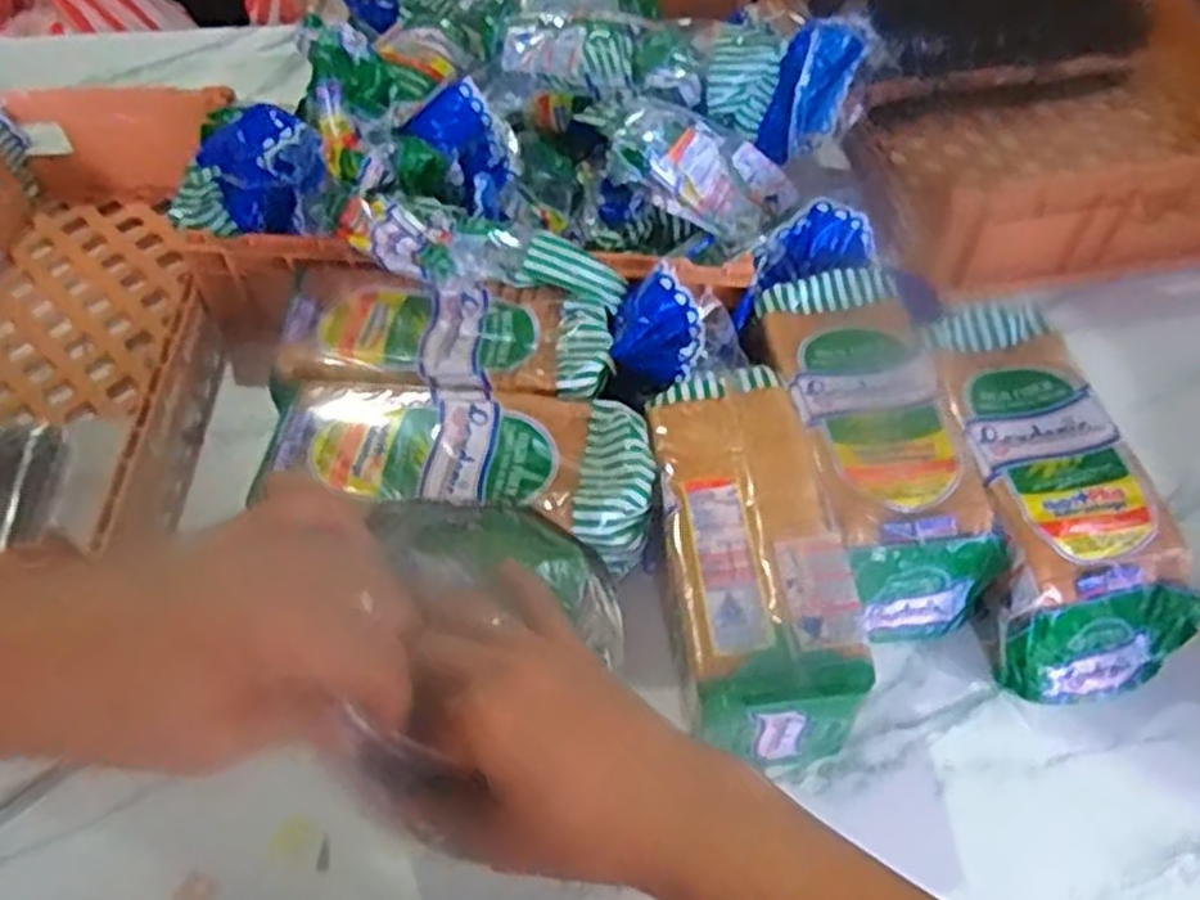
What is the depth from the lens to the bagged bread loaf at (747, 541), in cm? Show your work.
Edges: (705, 370), (802, 764)
Real size across the view ≈ 29.4 cm
Apparent size = √((802 - 705)² + (764 - 370)²) = 406 px
Focal length ≈ 920 px
Distance from the camera = focal length × real size / apparent size = 920 × 29.4 / 406 = 66.6 cm
